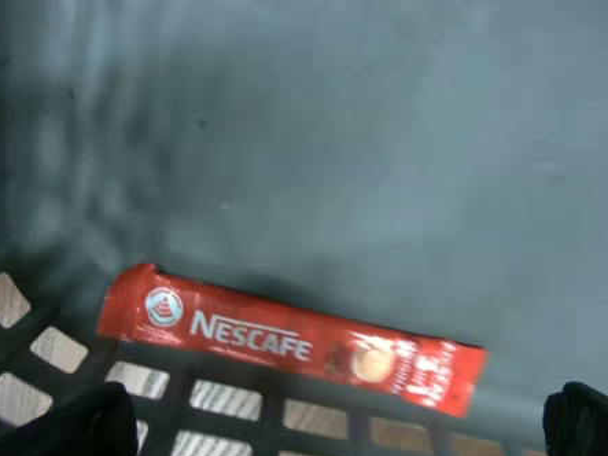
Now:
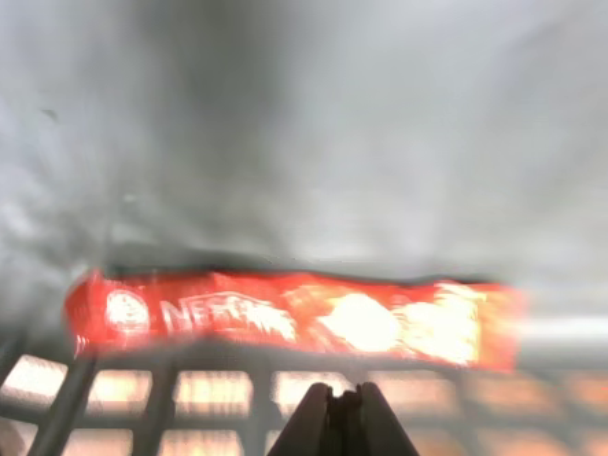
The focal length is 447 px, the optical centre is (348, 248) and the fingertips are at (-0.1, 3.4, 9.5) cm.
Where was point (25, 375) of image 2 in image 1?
[51, 347]
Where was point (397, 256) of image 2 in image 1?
[406, 313]
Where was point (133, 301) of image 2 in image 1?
[173, 303]
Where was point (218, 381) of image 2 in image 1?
[234, 396]
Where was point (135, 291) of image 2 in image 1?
[178, 294]
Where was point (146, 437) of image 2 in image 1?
[159, 433]
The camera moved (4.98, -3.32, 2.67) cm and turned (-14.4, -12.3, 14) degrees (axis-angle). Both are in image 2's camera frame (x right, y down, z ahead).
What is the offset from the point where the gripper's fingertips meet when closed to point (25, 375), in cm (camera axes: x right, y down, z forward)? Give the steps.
In image 1: (51, 347)
Lens distortion: small
With the camera's turn undone = (51, 347) rotated by (14.4, 12.3, -14) degrees = (196, 278)
Disparity in x = 196 - 25 = 171 px
Pixels from centre = 196 - 348 = -152 px
Depth = (focal length * move right - pixels from centre * move ahead) / disparity = (447 * 4.98 - (-152) * 2.67) / 171 = (2226.06 - (-405.84)) / 171 = 2631.9 / 171 = 15.4 cm
Right of the camera: about -11.3 cm
Down from the camera: about 4.5 cm
From the fingertips = (right, down, depth) - fingertips = (-11.3, 4.5, 15.4) - (-0.1, 3.4, 9.5) = (-11.2, 1.1, 5.9) cm
Would the fingertips close on that exact spot? no
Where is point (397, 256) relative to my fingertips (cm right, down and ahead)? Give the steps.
In image 1: (406, 313)
Lens distortion: small
With the camera's turn undone = (406, 313) rotated by (14.4, 12.3, -14) degrees = (508, 172)
Disparity in x = 508 - 397 = 111 px
Pixels from centre = 508 - 348 = 160 px
Depth = (focal length * move right - pixels from centre * move ahead) / disparity = (447 * 4.98 - 160 * 2.67) / 111 = (2226.06 - 427.2) / 111 = 1798.86 / 111 = 16.2 cm
Right of the camera = (x - centre x) * depth / focal length = (397 - 348) * 16.2 / 447 = 1.8 cm
Down from the camera = (y - centre y) * depth / focal length = (256 - 248) * 16.2 / 447 = 0.3 cm
From the fingertips = (right, down, depth) - fingertips = (1.8, 0.3, 16.2) - (-0.1, 3.4, 9.5) = (1.9, -3.1, 6.7) cm
Would the fingertips close on that exact spot? no
